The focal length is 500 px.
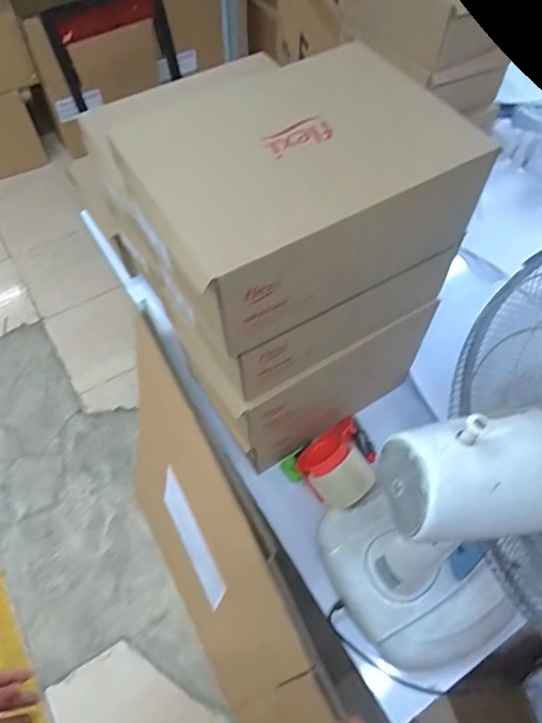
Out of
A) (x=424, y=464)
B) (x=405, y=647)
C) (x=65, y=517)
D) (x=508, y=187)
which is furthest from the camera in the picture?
(x=65, y=517)

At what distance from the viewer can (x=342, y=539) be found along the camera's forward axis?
2.520 ft

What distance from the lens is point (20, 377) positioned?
181.5cm

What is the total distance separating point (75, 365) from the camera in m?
1.892

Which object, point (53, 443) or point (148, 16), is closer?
point (148, 16)

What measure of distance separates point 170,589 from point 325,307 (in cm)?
120.9

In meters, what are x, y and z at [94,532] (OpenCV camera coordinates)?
(-0.551, 0.532, 1.565)

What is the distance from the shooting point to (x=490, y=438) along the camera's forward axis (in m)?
0.429

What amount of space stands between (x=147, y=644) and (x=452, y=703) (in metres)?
0.842

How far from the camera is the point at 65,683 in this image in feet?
4.433

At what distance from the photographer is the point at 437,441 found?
1.392ft

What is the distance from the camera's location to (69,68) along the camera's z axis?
1.509 metres

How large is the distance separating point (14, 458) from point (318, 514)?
126.6cm

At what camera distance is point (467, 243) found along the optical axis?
1130 mm

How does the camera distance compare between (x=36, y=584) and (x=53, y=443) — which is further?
(x=53, y=443)

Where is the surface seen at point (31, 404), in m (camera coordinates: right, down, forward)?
(-0.845, 0.152, 1.776)

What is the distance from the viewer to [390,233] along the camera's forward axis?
53.2 centimetres

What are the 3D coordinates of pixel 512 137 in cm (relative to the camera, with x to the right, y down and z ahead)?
(61.4, -57.0, 127.8)

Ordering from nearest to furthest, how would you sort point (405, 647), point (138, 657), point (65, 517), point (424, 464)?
point (424, 464) → point (405, 647) → point (138, 657) → point (65, 517)

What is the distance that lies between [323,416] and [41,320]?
151.1cm

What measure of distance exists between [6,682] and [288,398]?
19.96 inches

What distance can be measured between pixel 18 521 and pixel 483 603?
140.6cm

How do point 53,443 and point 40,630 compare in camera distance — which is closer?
point 40,630
